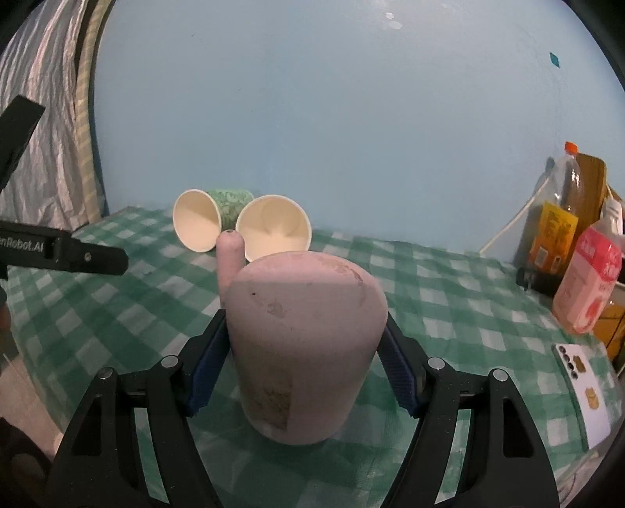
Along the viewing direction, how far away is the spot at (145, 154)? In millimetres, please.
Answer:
434
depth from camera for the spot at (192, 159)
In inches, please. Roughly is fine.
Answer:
16
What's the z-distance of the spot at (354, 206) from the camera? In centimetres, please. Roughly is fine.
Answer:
39
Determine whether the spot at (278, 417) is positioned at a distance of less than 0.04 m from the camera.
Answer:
no
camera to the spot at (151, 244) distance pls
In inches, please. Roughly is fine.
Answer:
13
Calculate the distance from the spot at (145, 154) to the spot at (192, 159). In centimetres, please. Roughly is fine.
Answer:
15
